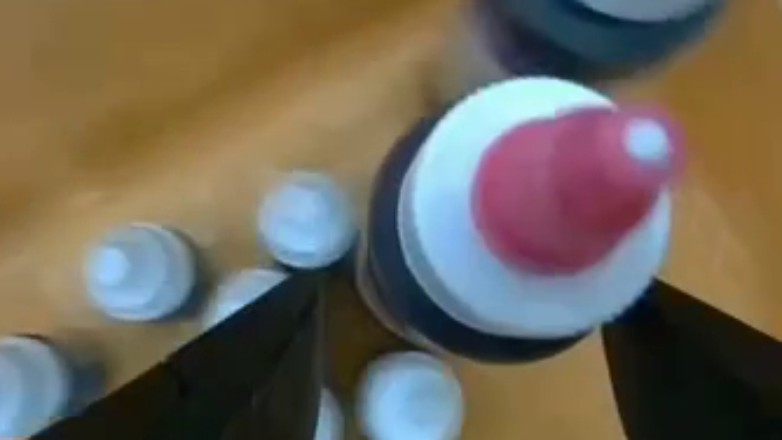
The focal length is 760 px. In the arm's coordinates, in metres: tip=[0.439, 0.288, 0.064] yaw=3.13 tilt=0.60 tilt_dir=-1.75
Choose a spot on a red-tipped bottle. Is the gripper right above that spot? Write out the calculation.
Red-tipped bottle: pixel (537, 211)
Where the gripper would land: (443, 304)
Error right in the image ~ 0.000 m
Error up in the image ~ 0.004 m
Image right, in the arm's axes = (cos(yaw), sin(yaw)) = (cos(3.13), sin(3.13)) = (-1.000, 0.012)
Image up, in the arm's axes = (-sin(yaw), cos(yaw)) = (-0.012, -1.000)
Move = error right * image right + error up * image up = 0.000 * (-1.000, 0.012) + 0.004 * (-0.012, -1.000) = (0.000, -0.004) m
New position = tip + move = (0.439, 0.288) + (0.000, -0.004) = (0.439, 0.284) m
Length of the move = sqrt(0.000**2 + (-0.004)**2) = 0.004 m
Lined up (within 0.02 m)? 0.004 < 0.02, so yes
